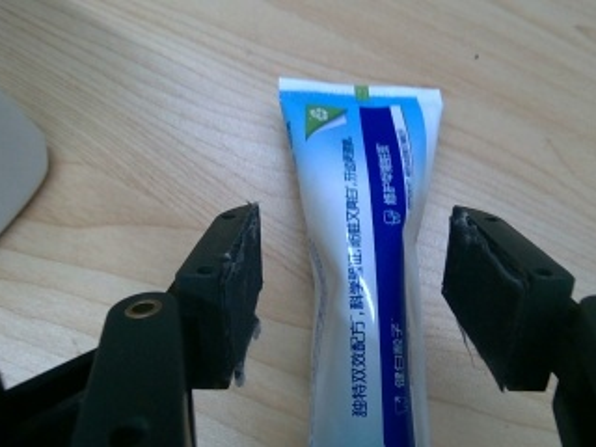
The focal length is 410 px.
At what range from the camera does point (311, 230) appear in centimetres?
12.0

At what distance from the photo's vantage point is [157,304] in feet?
0.24

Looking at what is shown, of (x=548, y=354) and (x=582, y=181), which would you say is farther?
(x=582, y=181)

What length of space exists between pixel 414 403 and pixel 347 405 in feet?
0.06

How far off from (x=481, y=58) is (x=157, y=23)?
0.447ft

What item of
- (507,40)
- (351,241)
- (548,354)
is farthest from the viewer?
(507,40)

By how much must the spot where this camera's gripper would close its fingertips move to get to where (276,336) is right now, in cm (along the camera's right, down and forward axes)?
(-2.2, 2.8, 2.2)

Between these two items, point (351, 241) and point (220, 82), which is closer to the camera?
point (351, 241)

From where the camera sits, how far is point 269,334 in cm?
13.4

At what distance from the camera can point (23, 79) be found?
160mm

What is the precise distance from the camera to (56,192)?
147mm

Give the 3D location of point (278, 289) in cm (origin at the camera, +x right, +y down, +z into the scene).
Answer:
(-0.6, 2.2, 13.8)

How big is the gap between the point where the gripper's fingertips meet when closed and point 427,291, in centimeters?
4.3

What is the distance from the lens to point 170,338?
0.06 metres

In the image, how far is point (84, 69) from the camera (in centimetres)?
16.2

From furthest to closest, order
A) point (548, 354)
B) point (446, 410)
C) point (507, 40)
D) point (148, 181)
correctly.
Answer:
point (507, 40) > point (148, 181) > point (446, 410) > point (548, 354)

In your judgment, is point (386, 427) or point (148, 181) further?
point (148, 181)

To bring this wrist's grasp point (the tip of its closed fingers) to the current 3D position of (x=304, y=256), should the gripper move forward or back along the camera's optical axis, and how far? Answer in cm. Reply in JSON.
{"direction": "forward", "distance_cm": 3.0}

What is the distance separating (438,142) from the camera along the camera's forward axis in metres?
0.15

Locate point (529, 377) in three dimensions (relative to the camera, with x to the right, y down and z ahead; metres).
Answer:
(0.045, 0.030, 0.075)

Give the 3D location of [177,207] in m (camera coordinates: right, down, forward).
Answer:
(-0.042, -0.006, 0.146)

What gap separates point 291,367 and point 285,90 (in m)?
0.09

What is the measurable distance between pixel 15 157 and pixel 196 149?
2.17 inches

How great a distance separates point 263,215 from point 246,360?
0.05 metres

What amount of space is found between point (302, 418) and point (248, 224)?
0.07 meters

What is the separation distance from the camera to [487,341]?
0.274ft

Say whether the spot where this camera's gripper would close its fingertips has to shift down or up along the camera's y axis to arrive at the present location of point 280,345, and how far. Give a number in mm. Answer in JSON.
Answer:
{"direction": "down", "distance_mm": 31}
